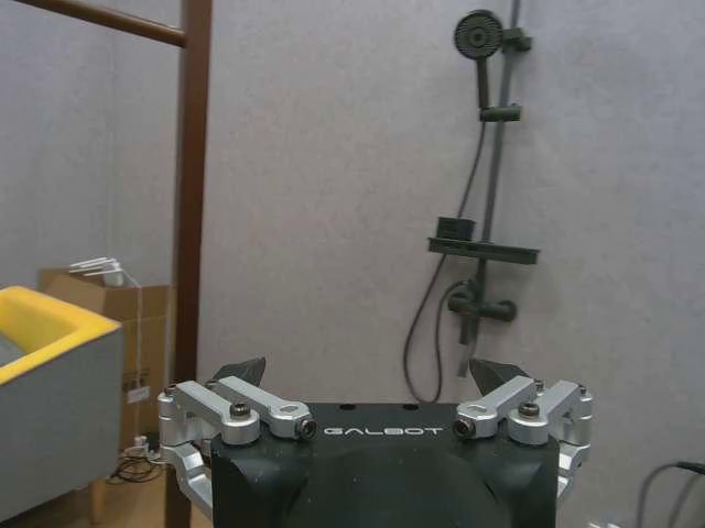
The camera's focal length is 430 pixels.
1. Depth of the point at (129, 305) from the viewer?
1.88 m
2. Tell me which of the point at (651, 327) and the point at (19, 213) sits nearer to the lens.
the point at (651, 327)
3. depth from camera for the point at (186, 299)
0.65 m
4. Which is farther out, the point at (582, 102) or the point at (459, 156)?
the point at (459, 156)
5. Distance of the point at (582, 102) relative to the point at (186, 299)?
1.03 m
6. Could you check if the point at (85, 89) is closer to the camera than 3 m?
yes
